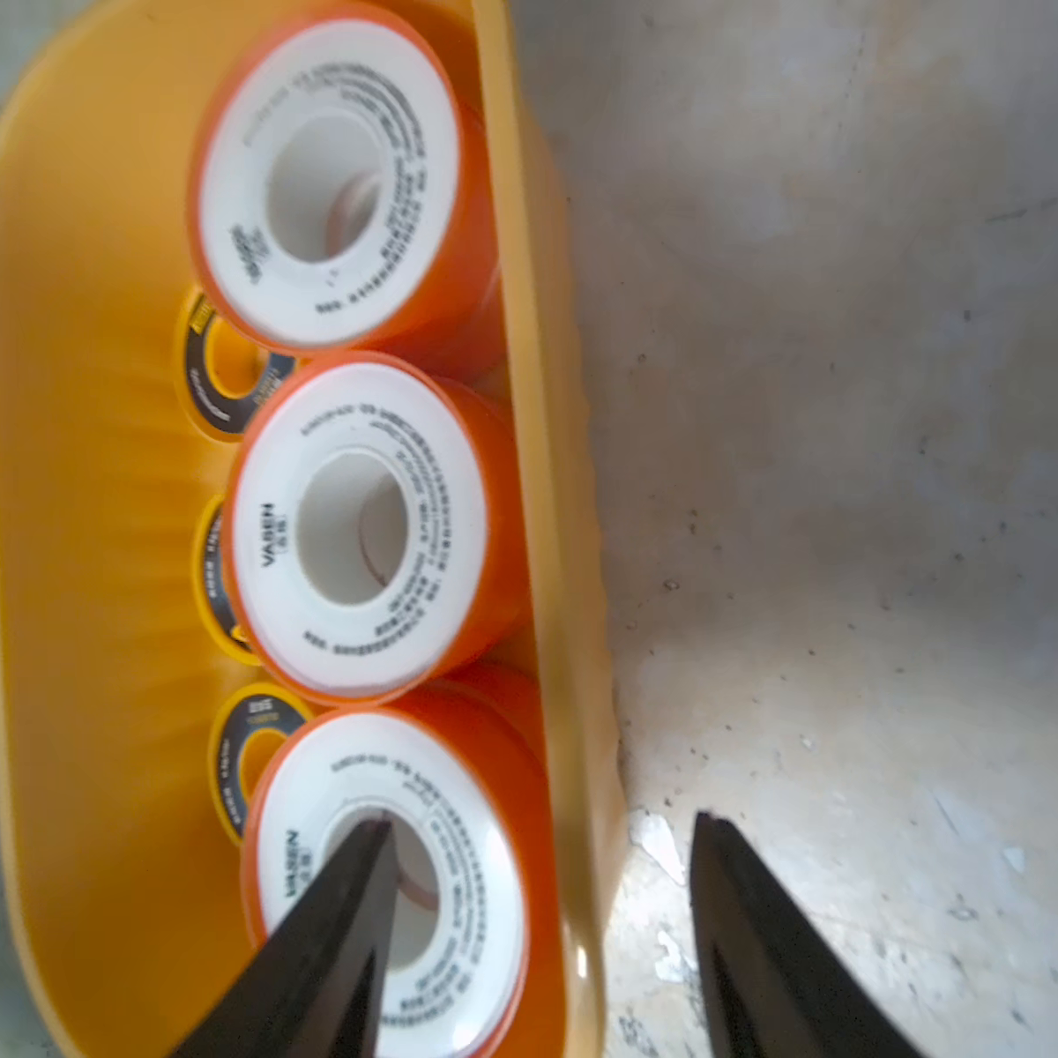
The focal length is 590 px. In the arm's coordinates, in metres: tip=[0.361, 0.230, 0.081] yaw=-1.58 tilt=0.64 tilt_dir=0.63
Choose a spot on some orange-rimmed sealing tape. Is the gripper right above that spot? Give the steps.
Orange-rimmed sealing tape: at (313, 534)
Going straight down, the gripper lands at: (625, 730)
Offset right in the picture: about -0.059 m
Offset up in the picture: about 0.047 m
Picture right, in the arm's axes = (cos(yaw), sin(yaw)) = (cos(-1.58), sin(-1.58)) = (-0.009, -1.000)
Picture up, in the arm's axes = (-sin(yaw), cos(yaw)) = (1.000, -0.009)
Move = offset right * picture right + offset up * picture up = -0.059 * (-0.009, -1.000) + 0.047 * (1.000, -0.009) = (0.048, 0.059) m
Goal = tip + move = (0.361, 0.230) + (0.048, 0.059) = (0.409, 0.289) m
Distance to move = sqrt(0.048^2 + 0.059^2) = 0.076 m
Lined up (within 0.02 m)? 0.076 >= 0.02, so no
